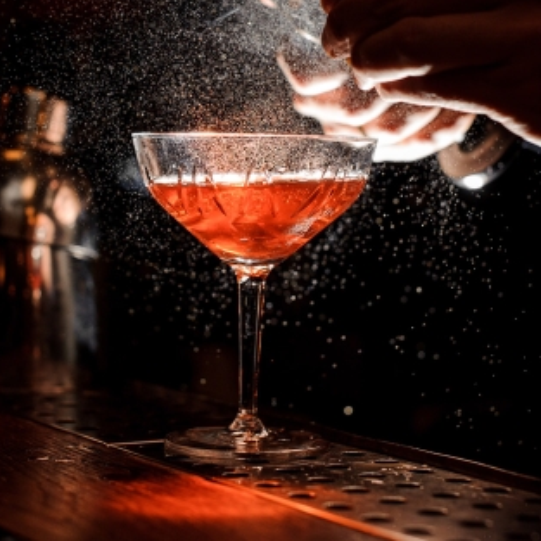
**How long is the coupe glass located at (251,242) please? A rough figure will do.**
14 centimeters

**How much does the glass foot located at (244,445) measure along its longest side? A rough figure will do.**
7 centimeters

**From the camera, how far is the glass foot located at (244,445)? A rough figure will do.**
76 centimeters

